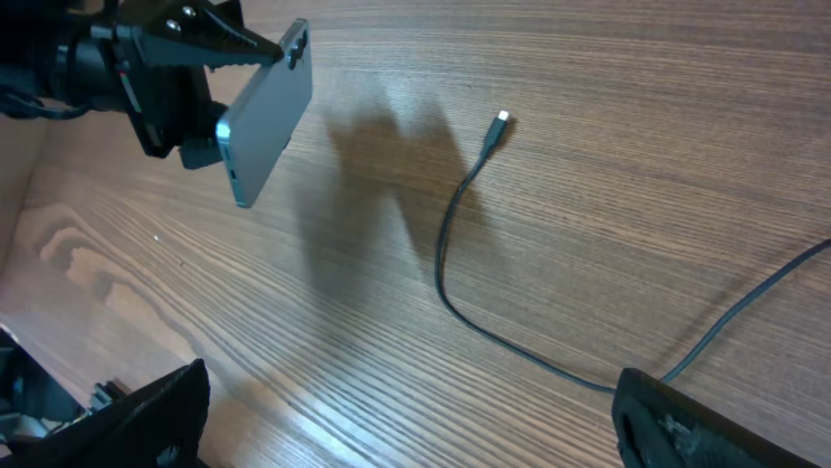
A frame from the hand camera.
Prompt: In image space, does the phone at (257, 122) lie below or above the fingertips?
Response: above

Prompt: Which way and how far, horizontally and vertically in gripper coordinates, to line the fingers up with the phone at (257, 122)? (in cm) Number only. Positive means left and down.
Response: (+10.1, -2.3)

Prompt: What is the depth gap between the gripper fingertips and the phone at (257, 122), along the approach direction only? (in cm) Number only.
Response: 20.4

